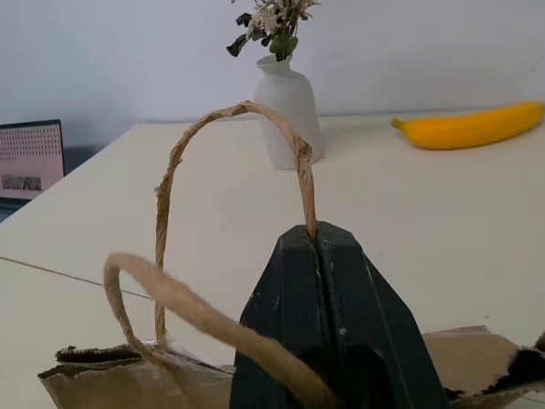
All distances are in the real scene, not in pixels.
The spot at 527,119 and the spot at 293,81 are twenty-nine centimetres apart.
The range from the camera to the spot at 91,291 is thirty-nine centimetres.
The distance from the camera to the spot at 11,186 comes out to ninety-four centimetres.
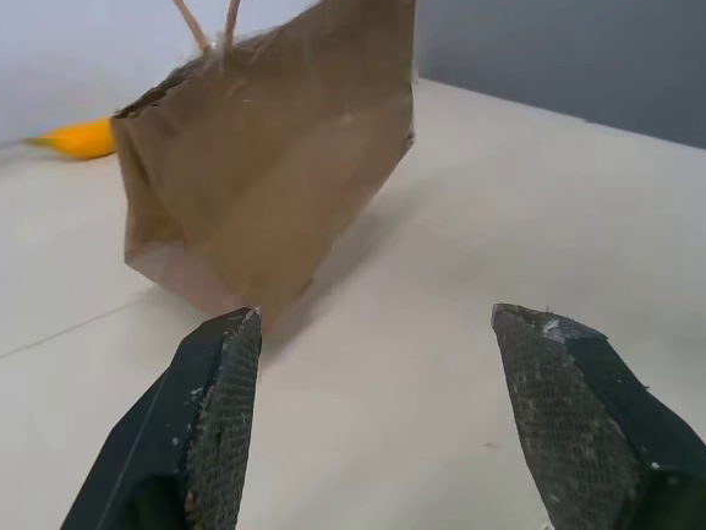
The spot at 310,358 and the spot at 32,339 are seventeen centimetres apart.
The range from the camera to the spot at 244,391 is eight centimetres.
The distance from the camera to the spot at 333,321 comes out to thirty centimetres.
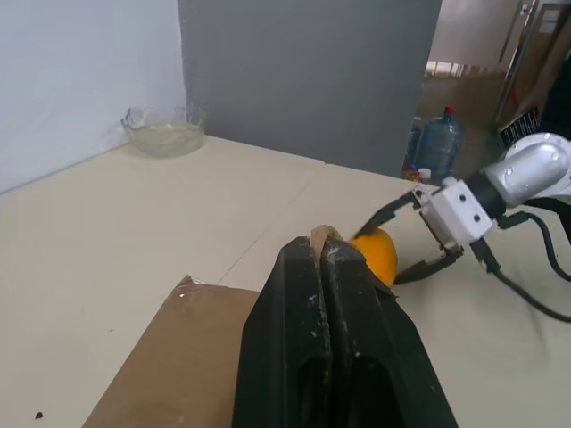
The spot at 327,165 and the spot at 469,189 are thirty-seven centimetres apart.
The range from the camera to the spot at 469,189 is thirty-one centimetres.
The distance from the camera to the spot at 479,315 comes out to thirty-four centimetres.
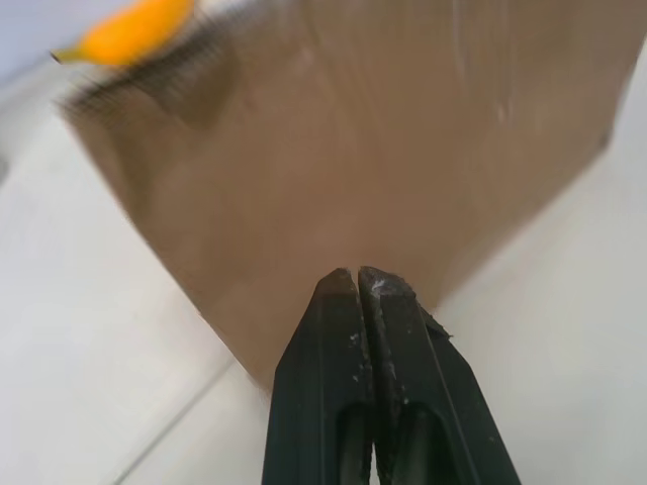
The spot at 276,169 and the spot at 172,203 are three centimetres apart.
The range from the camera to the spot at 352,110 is eleven centimetres.
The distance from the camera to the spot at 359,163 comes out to eleven centimetres.
